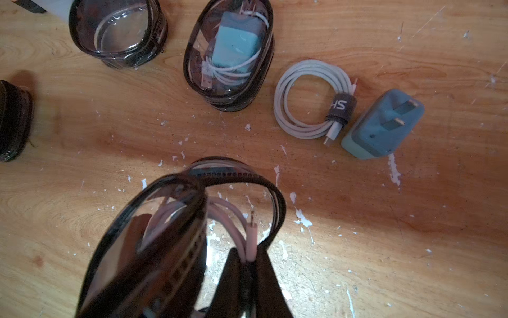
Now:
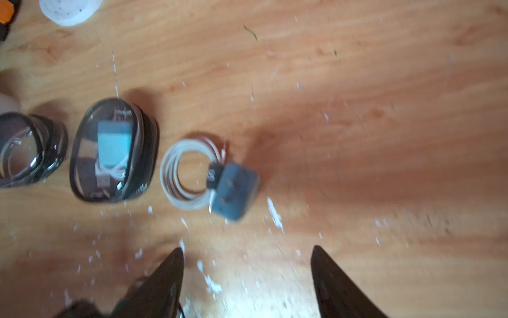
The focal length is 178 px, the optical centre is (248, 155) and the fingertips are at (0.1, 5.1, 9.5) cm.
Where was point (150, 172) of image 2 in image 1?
[258, 88]
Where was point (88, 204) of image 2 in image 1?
[181, 104]
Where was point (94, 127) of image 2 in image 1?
[215, 18]
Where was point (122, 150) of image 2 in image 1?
[245, 52]
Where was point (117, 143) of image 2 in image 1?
[241, 42]
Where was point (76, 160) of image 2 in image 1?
[192, 47]
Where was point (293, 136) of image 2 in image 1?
[441, 92]
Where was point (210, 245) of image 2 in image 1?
[309, 181]
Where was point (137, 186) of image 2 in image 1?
[246, 98]
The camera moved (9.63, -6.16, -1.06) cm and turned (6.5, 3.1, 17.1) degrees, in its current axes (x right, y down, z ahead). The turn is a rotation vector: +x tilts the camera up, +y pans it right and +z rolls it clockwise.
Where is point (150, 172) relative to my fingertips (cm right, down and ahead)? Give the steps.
In image 1: (258, 88)
Lens distortion: small
Corrected for the turn = (258, 88) rotated by (-6.5, -3.1, -17.1) degrees = (232, 111)
Parallax in x = 232 − 150 = 82 px
Pixels from centre = 232 − 248 = -16 px
Depth = (focal length × move right − pixels from centre × move ahead) ÷ parallax = (178 × 9.63 − (-16) × (-1.06)) ÷ 82 = (1714.14 − 16.96) ÷ 82 = 1697.18 ÷ 82 = 20.7 cm
Right of the camera = (x − centre x) × depth ÷ focal length = (150 − 248) × 20.7 ÷ 178 = -11.4 cm
Down from the camera = (y − centre y) × depth ÷ focal length = (172 − 155) × 20.7 ÷ 178 = 2.0 cm
Offset = (right, down, depth) − fingertips = (-11.4, 2.0, 20.7) − (0.1, 5.1, 9.5) = (-11.5, -3.1, 11.2) cm
Would closing now pinch that exact spot? no
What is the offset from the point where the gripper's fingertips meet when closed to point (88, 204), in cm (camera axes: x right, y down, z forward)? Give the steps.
In image 1: (181, 104)
Lens distortion: small
Corrected for the turn = (181, 104) rotated by (-6.5, -3.1, -17.1) degrees = (162, 147)
Parallax in x = 162 − 88 = 74 px
Pixels from centre = 162 − 248 = -86 px
Depth = (focal length × move right − pixels from centre × move ahead) ÷ parallax = (178 × 9.63 − (-86) × (-1.06)) ÷ 74 = (1714.14 − 91.16) ÷ 74 = 1622.98 ÷ 74 = 21.9 cm
Right of the camera ≈ -19.7 cm
Down from the camera ≈ 5.7 cm
Offset = (right, down, depth) − fingertips = (-19.7, 5.7, 21.9) − (0.1, 5.1, 9.5) = (-19.8, 0.6, 12.4) cm
Would closing now pinch that exact spot? no
